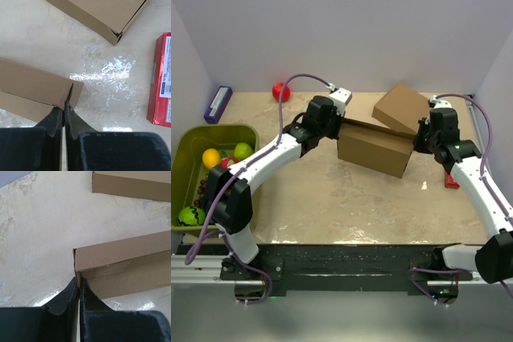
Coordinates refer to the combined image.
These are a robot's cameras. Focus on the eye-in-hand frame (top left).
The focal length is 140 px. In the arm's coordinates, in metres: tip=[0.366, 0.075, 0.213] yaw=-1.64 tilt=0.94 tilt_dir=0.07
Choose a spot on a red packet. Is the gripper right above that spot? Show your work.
Red packet: pixel (164, 78)
Where the gripper would land: (79, 99)
Gap right in the picture ~ 0.171 m
Gap up in the picture ~ 0.043 m
Picture right, in the arm's axes = (cos(yaw), sin(yaw)) = (cos(-1.64), sin(-1.64)) = (-0.069, -0.998)
Picture up, in the arm's axes = (-sin(yaw), cos(yaw)) = (0.998, -0.069)
Move = gap right * picture right + gap up * picture up = 0.171 * (-0.069, -0.998) + 0.043 * (0.998, -0.069) = (0.031, -0.174) m
Target = tip + move = (0.366, 0.075) + (0.031, -0.174) = (0.397, -0.099) m
Length of the move = sqrt(0.031**2 + (-0.174)**2) = 0.177 m
Lined up (within 0.02 m)? 0.177 >= 0.02, so no
